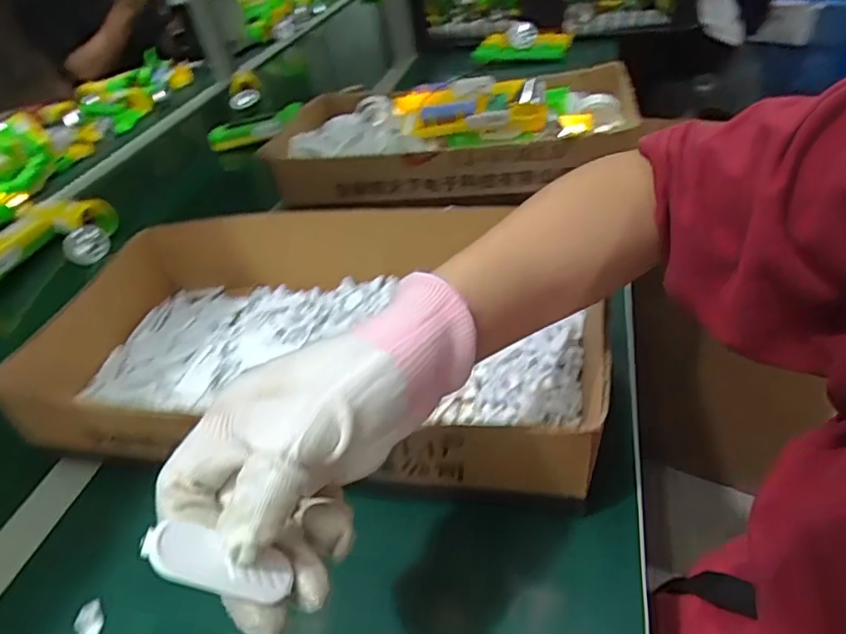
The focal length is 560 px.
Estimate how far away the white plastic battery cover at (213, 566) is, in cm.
18.0
